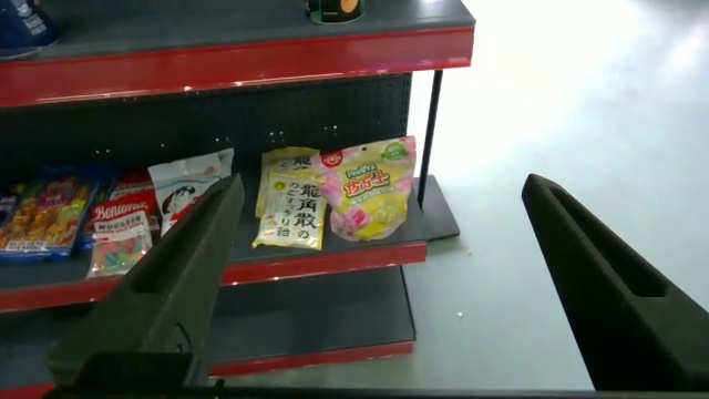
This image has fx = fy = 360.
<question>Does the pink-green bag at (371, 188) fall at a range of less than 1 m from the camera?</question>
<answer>yes</answer>
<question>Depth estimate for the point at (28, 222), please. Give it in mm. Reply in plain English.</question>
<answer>From where the picture was taken, the point at (28, 222) is about 711 mm away.</answer>
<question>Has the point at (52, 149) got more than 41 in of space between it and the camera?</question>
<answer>no</answer>
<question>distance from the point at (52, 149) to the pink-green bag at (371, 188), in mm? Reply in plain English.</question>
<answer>A straight line from the point at (52, 149) to the pink-green bag at (371, 188) would be 706 mm long.</answer>
